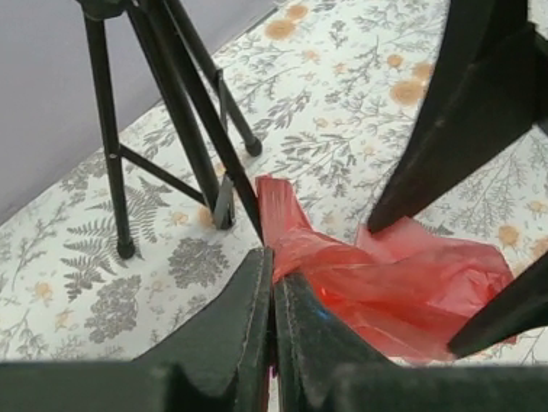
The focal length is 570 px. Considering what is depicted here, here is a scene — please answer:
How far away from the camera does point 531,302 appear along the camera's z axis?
17.2 centimetres

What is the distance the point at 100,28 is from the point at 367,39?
43.2cm

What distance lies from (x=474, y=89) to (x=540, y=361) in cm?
36.9

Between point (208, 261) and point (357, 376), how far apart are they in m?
0.55

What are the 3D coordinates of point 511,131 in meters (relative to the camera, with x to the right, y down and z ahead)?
(0.092, -0.029, 0.218)

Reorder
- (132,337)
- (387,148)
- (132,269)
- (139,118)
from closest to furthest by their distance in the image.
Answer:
1. (132,337)
2. (132,269)
3. (387,148)
4. (139,118)

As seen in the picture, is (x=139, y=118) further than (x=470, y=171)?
Yes

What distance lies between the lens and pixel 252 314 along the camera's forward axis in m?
0.10

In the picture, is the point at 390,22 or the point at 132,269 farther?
the point at 390,22

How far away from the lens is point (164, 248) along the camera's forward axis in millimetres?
587

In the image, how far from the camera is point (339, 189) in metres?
0.60

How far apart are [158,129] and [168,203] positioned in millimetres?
111

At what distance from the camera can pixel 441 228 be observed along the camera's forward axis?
0.55 metres

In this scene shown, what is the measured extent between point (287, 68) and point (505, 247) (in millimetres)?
339

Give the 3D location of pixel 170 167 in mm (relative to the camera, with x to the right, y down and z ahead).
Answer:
(-118, -44, 648)

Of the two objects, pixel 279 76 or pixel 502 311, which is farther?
pixel 279 76

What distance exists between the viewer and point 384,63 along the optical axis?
0.69 meters

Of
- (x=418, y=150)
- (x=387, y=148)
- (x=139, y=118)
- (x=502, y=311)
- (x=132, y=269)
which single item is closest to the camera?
(x=502, y=311)

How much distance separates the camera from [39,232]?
0.62 m

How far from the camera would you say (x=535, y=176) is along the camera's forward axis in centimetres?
57.2

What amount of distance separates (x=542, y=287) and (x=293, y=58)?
0.59m

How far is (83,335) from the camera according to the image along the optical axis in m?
0.55

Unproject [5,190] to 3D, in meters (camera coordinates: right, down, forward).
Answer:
(-0.297, -0.017, 0.628)
